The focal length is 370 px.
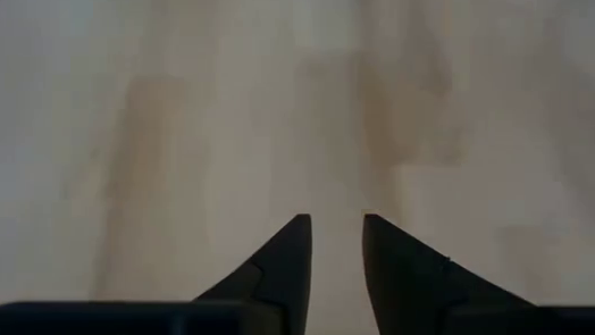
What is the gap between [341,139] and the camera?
20.0cm

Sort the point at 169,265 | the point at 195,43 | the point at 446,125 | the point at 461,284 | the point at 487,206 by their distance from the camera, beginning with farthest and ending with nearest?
the point at 195,43 → the point at 446,125 → the point at 487,206 → the point at 169,265 → the point at 461,284

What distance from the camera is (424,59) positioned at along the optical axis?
233 mm

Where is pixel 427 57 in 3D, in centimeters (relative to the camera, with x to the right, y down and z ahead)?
(8.4, -7.1, 23.4)

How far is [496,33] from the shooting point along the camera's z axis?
9.82 inches

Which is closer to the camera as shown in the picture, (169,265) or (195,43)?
(169,265)

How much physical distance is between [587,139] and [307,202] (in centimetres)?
17.2

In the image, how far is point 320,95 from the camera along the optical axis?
0.214 m

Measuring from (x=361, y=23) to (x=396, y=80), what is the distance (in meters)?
0.052

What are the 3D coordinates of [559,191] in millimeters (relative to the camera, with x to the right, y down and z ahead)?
(140, 13, 191)

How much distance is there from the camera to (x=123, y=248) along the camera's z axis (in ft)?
0.542

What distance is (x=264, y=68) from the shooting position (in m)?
0.222

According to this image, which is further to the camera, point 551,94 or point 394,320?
point 551,94

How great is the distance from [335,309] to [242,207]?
6.3 cm

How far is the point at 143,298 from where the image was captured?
0.509 ft

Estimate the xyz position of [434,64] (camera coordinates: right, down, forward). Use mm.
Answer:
(87, -66, 232)

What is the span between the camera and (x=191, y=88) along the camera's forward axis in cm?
21.2

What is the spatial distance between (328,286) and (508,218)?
99 mm

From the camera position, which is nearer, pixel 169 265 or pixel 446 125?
pixel 169 265

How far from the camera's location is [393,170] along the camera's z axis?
0.192 metres

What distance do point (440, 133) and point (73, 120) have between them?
0.653ft

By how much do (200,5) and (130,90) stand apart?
8.1 cm

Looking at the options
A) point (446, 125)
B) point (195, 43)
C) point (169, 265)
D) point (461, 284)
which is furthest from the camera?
point (195, 43)
